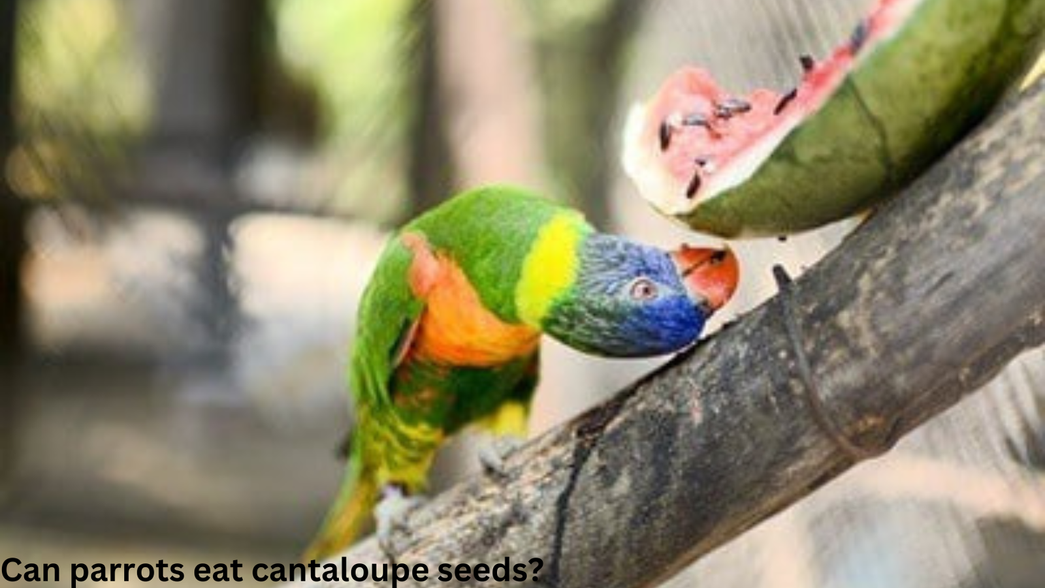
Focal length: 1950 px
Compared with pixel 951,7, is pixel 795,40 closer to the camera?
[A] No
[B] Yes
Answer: A
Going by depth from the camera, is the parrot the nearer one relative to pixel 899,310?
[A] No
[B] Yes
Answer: A
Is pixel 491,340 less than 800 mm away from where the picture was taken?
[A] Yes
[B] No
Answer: A
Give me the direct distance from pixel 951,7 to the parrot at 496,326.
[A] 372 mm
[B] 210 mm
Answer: B
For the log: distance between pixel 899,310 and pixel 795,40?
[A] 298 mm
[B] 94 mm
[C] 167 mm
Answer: C
